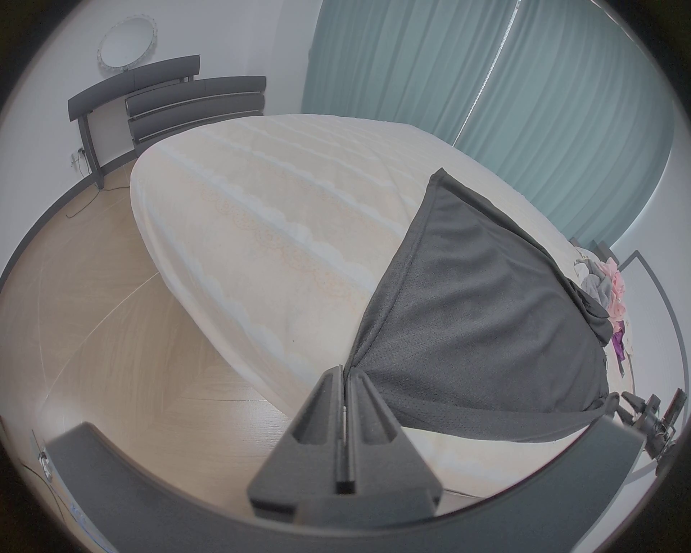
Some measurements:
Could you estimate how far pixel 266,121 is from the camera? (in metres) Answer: Approximately 0.312 m
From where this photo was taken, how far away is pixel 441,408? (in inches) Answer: Approximately 3.4 in
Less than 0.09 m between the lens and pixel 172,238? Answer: No
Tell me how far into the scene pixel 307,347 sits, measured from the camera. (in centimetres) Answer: Approximately 10.5 cm
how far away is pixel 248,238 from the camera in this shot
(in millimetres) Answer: Approximately 130 mm
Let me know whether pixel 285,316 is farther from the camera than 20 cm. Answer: No
